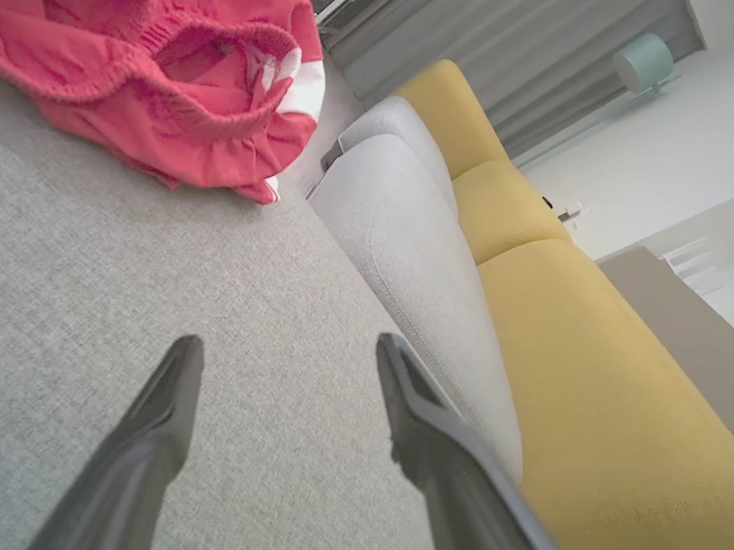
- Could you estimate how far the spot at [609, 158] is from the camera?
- The range from the camera to the spot at [609, 158] is 272.8 centimetres.
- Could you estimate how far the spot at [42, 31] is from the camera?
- The spot at [42, 31] is at a depth of 15.1 centimetres.
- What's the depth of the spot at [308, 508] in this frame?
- From the lens, the spot at [308, 508] is about 19.2 centimetres away.
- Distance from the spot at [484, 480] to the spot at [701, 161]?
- The actual distance between the spot at [701, 161] and the spot at [484, 480] is close to 258.1 centimetres.
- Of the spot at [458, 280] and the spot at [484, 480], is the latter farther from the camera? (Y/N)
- N
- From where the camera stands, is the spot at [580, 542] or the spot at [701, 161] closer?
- Comparing the spot at [580, 542] and the spot at [701, 161], the smaller distance from the camera belongs to the spot at [580, 542].
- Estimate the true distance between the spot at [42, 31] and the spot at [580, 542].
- The distance from the spot at [42, 31] to the spot at [580, 542] is 97.1 centimetres.
